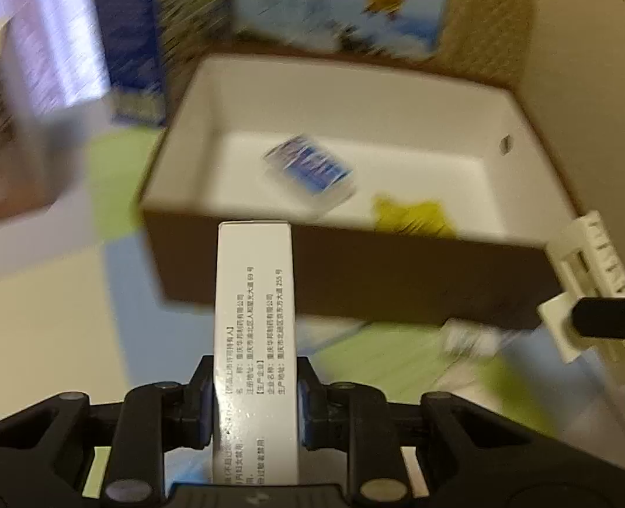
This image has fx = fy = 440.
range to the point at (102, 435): 9 cm
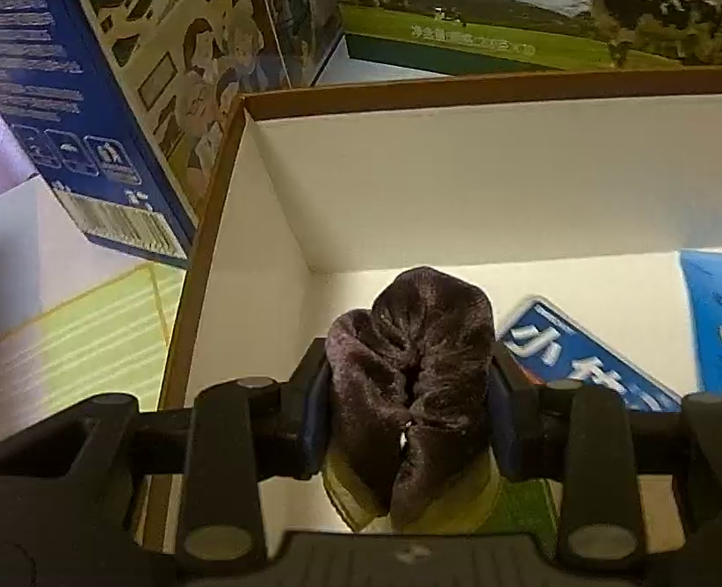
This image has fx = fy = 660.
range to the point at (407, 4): 35 cm
